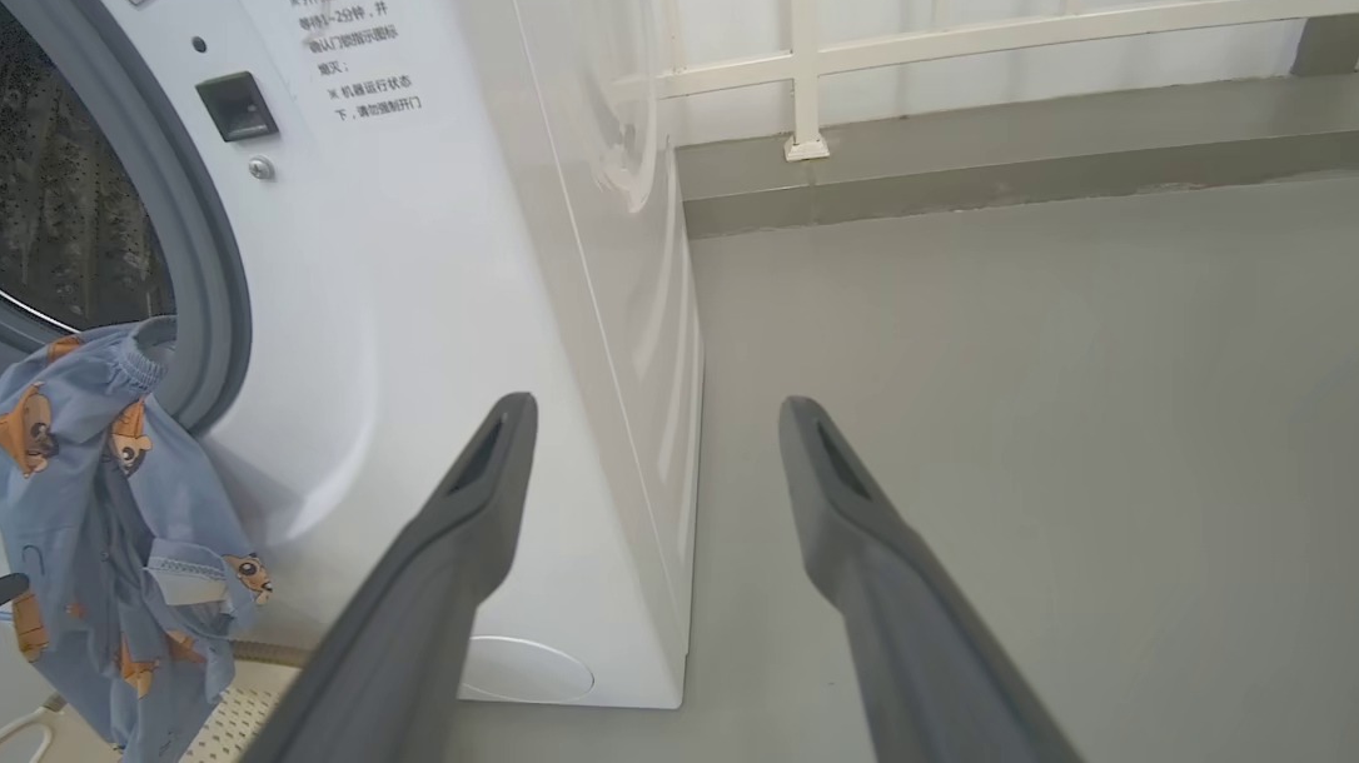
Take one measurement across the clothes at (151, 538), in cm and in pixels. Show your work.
Real size: about 10.2 cm
Endpoints: (28, 581), (235, 510)
Size in pixels = sqrt((235 - 28)^2 + (581 - 510)^2) = 219 px
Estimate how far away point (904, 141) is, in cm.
100.8
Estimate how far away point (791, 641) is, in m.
0.46
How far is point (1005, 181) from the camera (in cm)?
89.7
